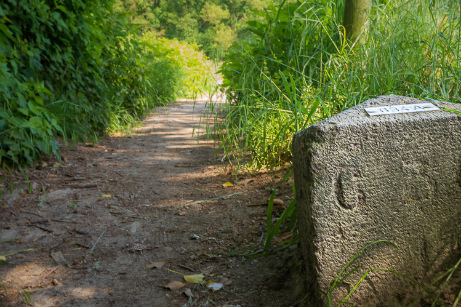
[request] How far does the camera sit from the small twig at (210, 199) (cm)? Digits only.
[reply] 121.6
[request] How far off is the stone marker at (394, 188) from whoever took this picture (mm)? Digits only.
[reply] 669
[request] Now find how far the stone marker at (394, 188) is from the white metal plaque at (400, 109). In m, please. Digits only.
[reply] 0.127
